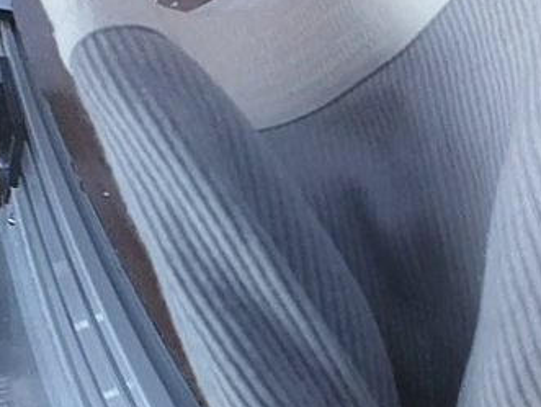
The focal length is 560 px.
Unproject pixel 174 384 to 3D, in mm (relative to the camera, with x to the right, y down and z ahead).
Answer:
(-39, 68, 205)

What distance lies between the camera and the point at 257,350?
0.226 ft

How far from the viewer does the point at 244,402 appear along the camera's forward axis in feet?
0.218

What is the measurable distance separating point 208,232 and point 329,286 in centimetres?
1.9

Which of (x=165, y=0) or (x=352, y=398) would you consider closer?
(x=352, y=398)

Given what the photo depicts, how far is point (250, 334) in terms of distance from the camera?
0.228ft

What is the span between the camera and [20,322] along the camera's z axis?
0.413 m

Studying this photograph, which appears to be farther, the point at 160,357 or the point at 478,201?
the point at 160,357

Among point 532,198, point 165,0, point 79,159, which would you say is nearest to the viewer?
point 532,198

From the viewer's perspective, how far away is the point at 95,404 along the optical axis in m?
0.259

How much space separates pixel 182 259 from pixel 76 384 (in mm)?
242

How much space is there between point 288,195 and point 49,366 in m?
0.306

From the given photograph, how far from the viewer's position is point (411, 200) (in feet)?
0.316

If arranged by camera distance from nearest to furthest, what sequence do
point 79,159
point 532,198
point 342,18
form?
point 532,198, point 342,18, point 79,159

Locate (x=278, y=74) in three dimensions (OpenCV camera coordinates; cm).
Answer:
(0.1, -2.9, 12.4)

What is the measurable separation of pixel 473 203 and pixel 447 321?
0.021m

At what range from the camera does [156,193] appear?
7.4cm

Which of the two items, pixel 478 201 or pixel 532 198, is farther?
pixel 478 201

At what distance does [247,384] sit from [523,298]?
1.43 inches

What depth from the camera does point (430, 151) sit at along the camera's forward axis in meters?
0.093

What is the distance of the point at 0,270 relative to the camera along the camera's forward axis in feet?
1.628

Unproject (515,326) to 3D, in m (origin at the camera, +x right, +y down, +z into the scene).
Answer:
(0.030, 0.015, 0.063)
